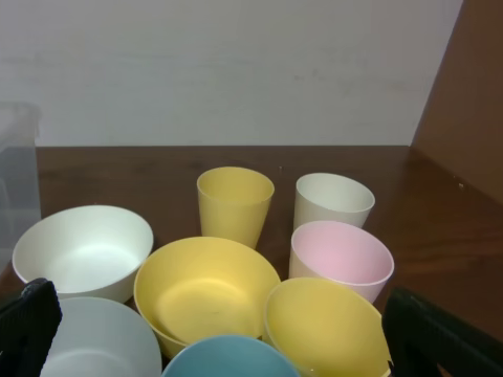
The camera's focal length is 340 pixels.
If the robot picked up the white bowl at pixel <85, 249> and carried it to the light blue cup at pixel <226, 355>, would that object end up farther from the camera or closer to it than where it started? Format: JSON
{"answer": "closer"}
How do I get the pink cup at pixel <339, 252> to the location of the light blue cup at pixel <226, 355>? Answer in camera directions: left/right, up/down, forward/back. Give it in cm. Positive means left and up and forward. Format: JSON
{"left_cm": 10.5, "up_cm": -3.7, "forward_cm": -11.3}
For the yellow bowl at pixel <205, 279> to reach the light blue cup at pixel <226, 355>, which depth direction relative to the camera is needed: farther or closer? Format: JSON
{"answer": "closer"}
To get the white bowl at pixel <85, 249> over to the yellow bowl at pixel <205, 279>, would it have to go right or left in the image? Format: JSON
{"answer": "right"}
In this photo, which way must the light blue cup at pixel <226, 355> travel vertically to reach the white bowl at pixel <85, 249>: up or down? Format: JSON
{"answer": "up"}
